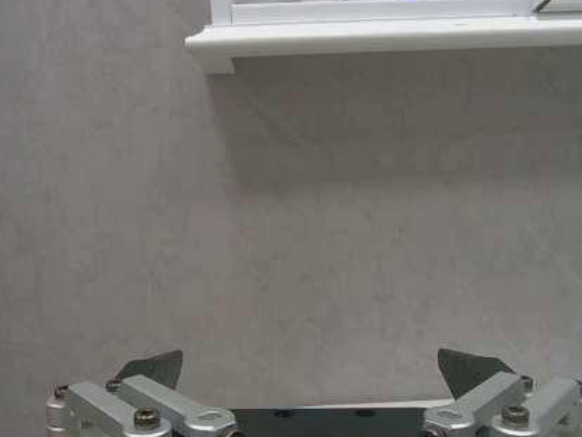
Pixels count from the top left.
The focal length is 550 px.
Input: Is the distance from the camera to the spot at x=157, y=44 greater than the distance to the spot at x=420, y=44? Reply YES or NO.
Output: YES
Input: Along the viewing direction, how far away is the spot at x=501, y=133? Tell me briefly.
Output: Looks like 57.7 centimeters.
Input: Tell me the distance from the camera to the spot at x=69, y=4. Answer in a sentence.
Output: The camera is 55.0 centimeters from the spot at x=69, y=4.
